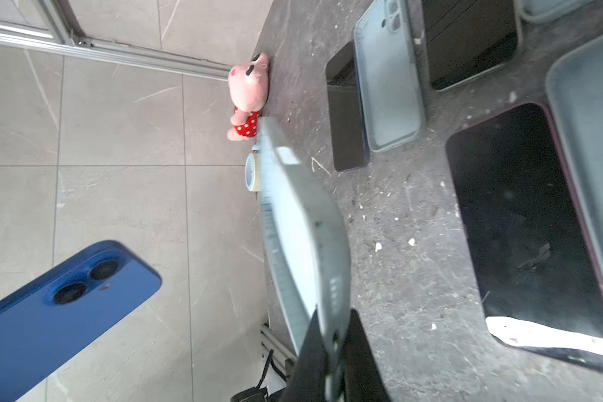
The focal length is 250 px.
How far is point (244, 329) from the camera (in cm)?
70.7
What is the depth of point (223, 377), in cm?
65.9
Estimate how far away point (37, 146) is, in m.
0.574
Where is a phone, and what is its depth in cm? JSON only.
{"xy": [471, 37], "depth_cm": 19.2}
